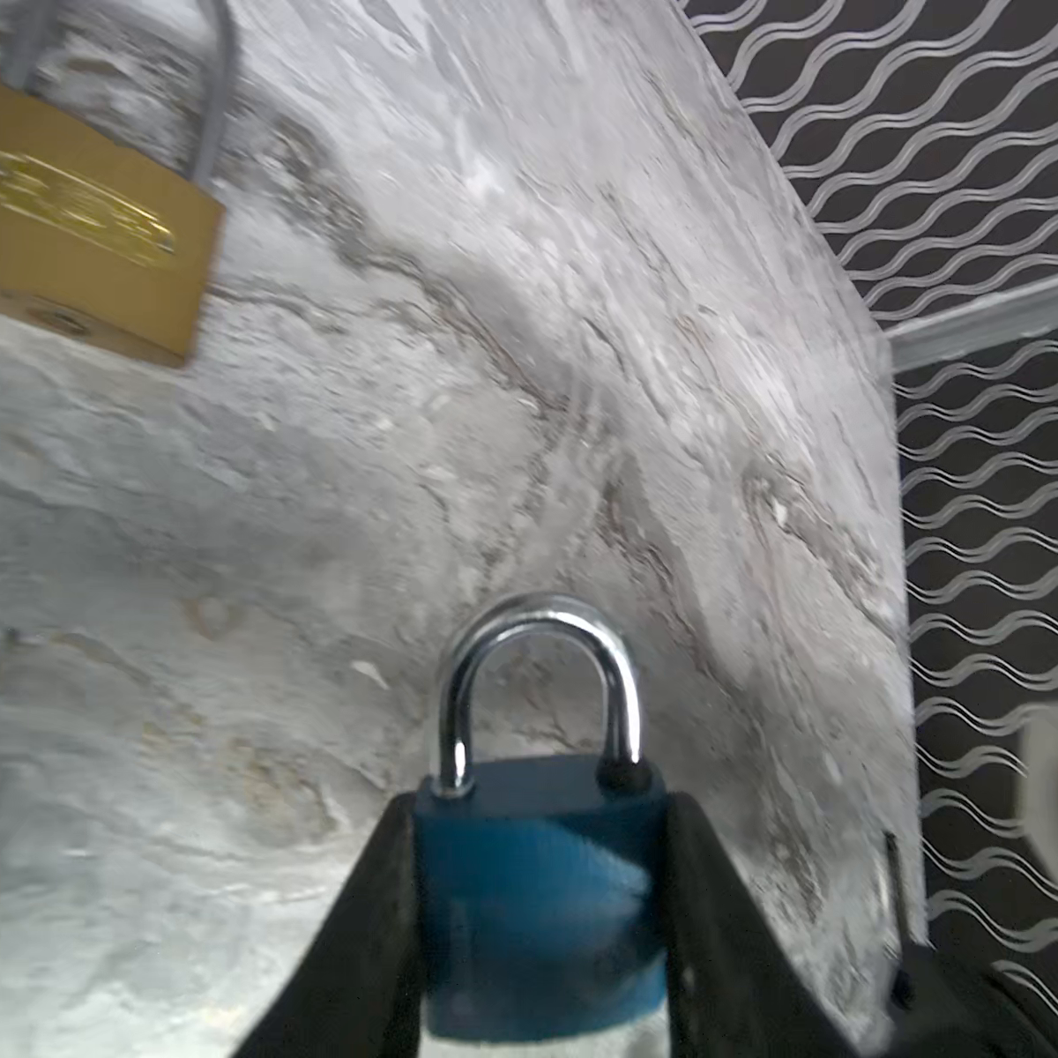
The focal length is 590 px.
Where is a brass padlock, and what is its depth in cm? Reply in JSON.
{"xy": [45, 222], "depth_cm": 13.4}
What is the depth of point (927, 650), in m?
0.64
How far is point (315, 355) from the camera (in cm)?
19.2
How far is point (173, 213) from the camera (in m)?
0.15
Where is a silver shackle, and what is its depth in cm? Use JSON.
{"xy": [491, 626], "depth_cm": 8.3}
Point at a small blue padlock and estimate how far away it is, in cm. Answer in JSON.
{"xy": [539, 839], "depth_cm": 8.0}
